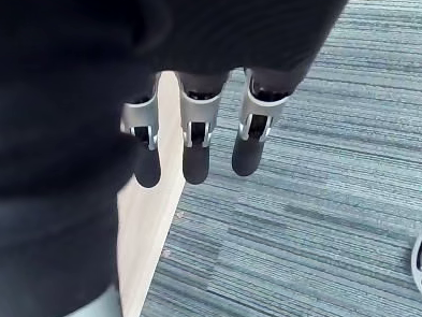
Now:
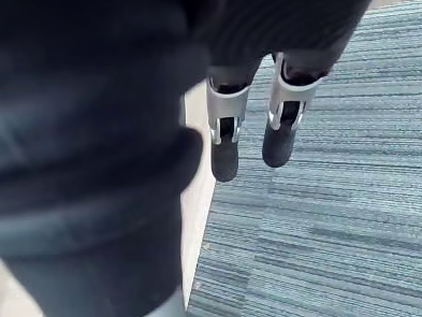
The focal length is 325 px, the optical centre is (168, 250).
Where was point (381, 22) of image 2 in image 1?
[374, 14]
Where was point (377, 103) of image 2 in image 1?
[361, 92]
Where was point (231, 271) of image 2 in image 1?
[203, 241]
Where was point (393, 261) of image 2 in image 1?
[357, 243]
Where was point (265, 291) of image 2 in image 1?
[234, 263]
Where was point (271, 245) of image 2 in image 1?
[245, 219]
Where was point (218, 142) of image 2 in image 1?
moved
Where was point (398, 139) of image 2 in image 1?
[376, 128]
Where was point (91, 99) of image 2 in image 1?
on the gripper
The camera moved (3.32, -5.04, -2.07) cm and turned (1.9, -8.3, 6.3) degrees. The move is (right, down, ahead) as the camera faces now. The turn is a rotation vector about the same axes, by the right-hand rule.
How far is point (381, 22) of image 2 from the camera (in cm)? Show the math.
Same point in image 1: (374, 14)
Lens distortion: small
With the camera's turn undone = (374, 14) rotated by (-1.9, 8.3, -6.3) degrees = (410, -19)
Parallax in y = -19 − 22 = -41 px
Pixels from centre = -19 − 250 = -269 px
Depth = (focal length × move down − pixels from centre × move ahead) / parallax = (325 × (-5.04) − (-269) × (-2.07)) / (-41) = (-1638 − 556.83) / (-41) = -2194.83 / (-41) = 53.5 cm
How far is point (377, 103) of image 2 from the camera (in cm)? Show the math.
Same point in image 1: (361, 92)
Lens distortion: small
With the camera's turn undone = (361, 92) rotated by (-1.9, 8.3, -6.3) degrees = (406, 66)
Parallax in y = 66 − 103 = -37 px
Pixels from centre = 66 − 250 = -184 px
Depth = (focal length × move down − pixels from centre × move ahead) / parallax = (325 × (-5.04) − (-184) × (-2.07)) / (-37) = (-1638 − 380.88) / (-37) = -2018.88 / (-37) = 54.6 cm
